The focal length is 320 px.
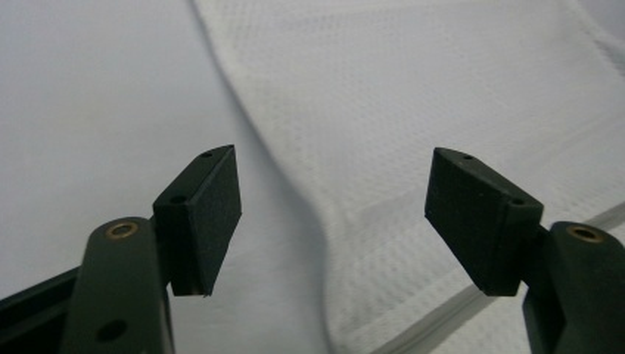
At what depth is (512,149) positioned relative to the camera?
225 mm

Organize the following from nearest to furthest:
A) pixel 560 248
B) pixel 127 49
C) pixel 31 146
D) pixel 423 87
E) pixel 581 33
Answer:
pixel 560 248 → pixel 31 146 → pixel 127 49 → pixel 423 87 → pixel 581 33

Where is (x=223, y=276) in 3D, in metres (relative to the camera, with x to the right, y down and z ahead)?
(-0.040, 0.045, 0.144)

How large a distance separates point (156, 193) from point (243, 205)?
0.041 metres

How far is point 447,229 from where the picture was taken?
9.8 centimetres

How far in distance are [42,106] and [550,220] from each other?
0.973ft

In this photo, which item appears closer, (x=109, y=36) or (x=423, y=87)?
(x=109, y=36)

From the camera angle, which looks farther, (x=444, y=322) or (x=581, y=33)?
(x=581, y=33)

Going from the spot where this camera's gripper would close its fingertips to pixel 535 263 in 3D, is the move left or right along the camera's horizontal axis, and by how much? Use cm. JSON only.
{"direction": "right", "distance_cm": 4.2}

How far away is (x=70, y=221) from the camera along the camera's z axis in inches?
5.39

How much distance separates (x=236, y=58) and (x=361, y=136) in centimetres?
9.4

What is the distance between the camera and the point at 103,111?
0.165 metres

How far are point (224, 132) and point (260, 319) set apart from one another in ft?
0.322

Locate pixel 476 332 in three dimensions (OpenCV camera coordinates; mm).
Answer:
(82, 78, 159)

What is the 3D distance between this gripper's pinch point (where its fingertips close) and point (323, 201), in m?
0.062

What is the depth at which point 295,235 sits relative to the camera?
161 millimetres

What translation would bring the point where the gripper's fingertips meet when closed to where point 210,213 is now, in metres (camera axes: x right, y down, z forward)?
(-0.037, 0.007, -0.027)

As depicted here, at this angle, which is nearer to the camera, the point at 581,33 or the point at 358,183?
the point at 358,183

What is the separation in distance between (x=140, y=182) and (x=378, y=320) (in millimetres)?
131

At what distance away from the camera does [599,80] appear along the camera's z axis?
0.961 ft

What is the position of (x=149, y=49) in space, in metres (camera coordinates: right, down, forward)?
(-0.098, -0.077, 0.190)

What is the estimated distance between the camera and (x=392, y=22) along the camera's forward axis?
10.25 inches

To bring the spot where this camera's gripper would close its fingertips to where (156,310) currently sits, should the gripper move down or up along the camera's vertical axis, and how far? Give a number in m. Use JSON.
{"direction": "down", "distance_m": 0.020}

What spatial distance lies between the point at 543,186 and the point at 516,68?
116mm

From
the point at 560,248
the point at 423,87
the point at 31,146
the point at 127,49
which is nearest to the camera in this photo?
the point at 560,248

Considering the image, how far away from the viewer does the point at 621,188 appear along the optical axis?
235mm

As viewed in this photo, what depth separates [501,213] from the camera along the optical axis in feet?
0.250
